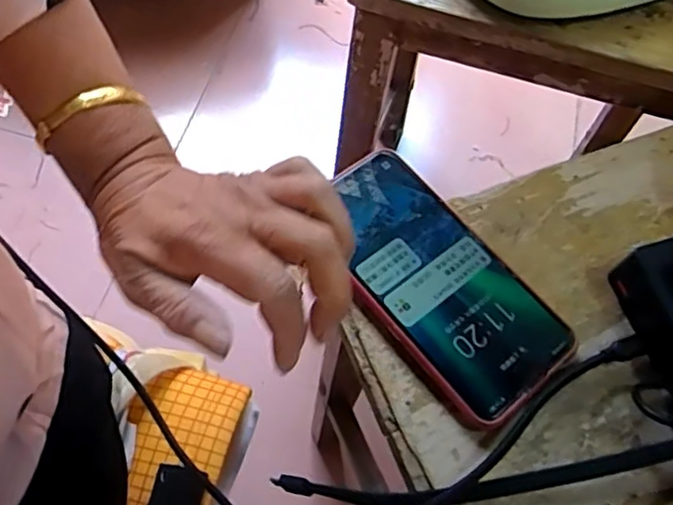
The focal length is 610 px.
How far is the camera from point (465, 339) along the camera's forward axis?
0.325 meters

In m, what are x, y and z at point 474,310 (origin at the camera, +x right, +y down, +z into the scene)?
(0.075, 0.032, 0.332)

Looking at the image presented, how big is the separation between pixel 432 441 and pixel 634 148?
0.240 m

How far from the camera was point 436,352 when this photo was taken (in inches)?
12.69

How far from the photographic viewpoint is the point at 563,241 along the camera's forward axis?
0.371 meters

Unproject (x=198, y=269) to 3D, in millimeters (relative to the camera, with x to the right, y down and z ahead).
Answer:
(-58, 7, 256)

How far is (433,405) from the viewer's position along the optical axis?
1.050 ft

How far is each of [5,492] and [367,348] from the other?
0.668 feet

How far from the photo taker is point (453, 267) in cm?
34.4

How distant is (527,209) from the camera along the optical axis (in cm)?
37.9

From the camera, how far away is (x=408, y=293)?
33.5 centimetres

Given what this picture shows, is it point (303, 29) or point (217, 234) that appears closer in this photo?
point (217, 234)

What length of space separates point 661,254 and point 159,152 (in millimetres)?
271

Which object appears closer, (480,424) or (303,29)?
(480,424)

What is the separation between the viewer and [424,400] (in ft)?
1.053

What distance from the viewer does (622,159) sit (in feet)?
1.316

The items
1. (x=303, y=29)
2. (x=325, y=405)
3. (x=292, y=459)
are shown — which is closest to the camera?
(x=325, y=405)

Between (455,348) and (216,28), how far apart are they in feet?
3.067

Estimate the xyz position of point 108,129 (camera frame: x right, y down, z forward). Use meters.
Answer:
(-0.106, -0.057, 0.284)

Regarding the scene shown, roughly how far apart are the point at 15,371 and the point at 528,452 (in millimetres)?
262

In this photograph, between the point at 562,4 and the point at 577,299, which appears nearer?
the point at 577,299

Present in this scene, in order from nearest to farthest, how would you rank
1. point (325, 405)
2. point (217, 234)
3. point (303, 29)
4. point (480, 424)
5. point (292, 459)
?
point (217, 234) → point (480, 424) → point (325, 405) → point (292, 459) → point (303, 29)
